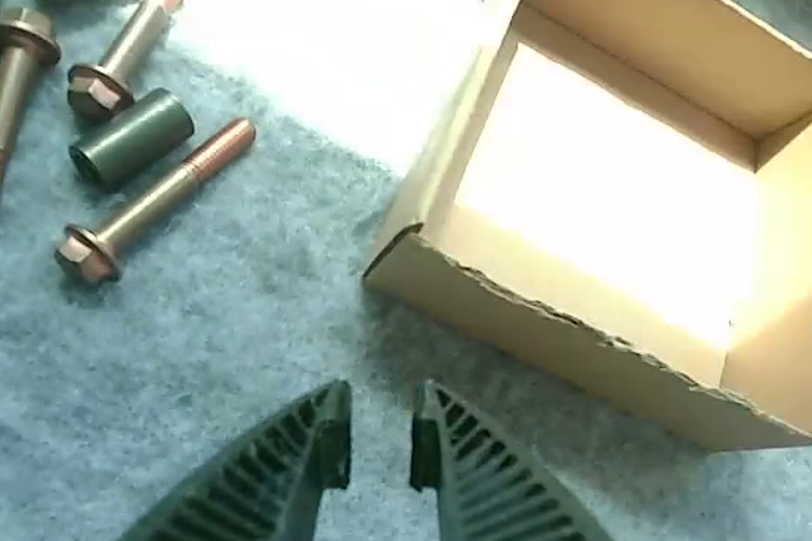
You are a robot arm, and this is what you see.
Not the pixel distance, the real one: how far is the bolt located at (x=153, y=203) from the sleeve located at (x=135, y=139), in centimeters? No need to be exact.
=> 2 centimeters
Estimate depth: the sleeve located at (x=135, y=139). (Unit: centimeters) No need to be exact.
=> 20 centimeters
